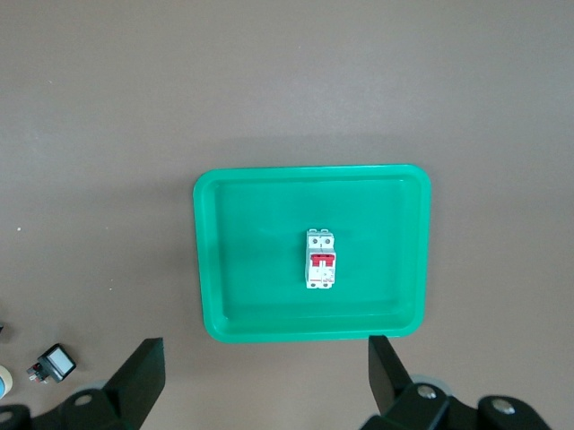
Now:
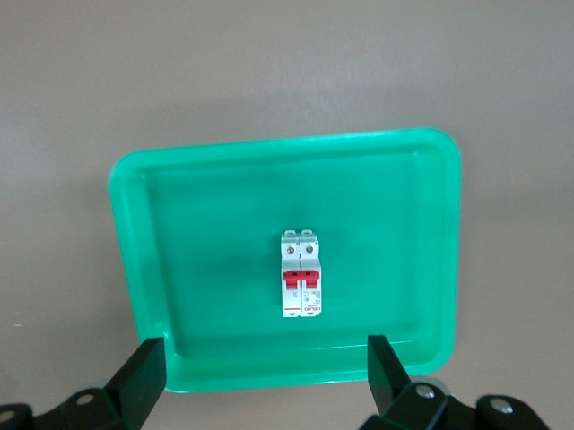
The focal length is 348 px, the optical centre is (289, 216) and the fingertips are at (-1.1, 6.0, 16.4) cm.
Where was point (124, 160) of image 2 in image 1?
[205, 175]
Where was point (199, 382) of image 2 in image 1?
[240, 335]
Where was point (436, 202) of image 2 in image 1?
[414, 215]
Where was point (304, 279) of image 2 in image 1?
[324, 260]
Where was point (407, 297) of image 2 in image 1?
[392, 281]
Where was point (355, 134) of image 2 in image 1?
[361, 166]
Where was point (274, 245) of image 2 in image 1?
[302, 238]
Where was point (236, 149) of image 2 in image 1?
[282, 171]
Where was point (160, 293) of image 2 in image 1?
[217, 270]
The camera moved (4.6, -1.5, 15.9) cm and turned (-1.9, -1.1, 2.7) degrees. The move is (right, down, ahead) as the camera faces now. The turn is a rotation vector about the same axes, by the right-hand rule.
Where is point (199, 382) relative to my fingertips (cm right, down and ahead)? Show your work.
In image 1: (240, 335)
Lens distortion: small
Corrected for the turn = (240, 335) rotated by (1.9, 1.1, -2.7) degrees = (253, 324)
Parallax in y = 324 - 382 = -58 px
Pixels from centre = 324 - 216 = 108 px
Depth = (focal length × move down - pixels from centre × move ahead) / parallax = (348 × (-1.5) - 108 × 15.9) / (-58) = (-522 - 1717.2) / (-58) = -2239.2 / (-58) = 38.6 cm
Right of the camera ≈ -10.0 cm
Down from the camera ≈ 18.6 cm
From the fingertips = (right, down, depth) - fingertips = (-10.0, 18.6, 38.6) - (-1.1, 6.0, 16.4) = (-8.9, 12.6, 22.2) cm
Would closing now pinch that exact spot? no
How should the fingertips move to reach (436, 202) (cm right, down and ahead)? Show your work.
In image 1: (414, 215)
Lens distortion: small, but there's too little parallax to triangulate reliably
Depth ≈ 34.4 cm
Right of the camera = (x - centre x) × depth / focal length = (436 - 289) × 34.4 / 348 = 14.5 cm
Down from the camera = (y - centre y) × depth / focal length = (202 - 216) × 34.4 / 348 = -1.4 cm
From the fingertips = (right, down, depth) - fingertips = (14.5, -1.4, 34.4) - (-1.1, 6.0, 16.4) = (15.6, -7.4, 18.0) cm
Would closing now pinch that exact spot? no
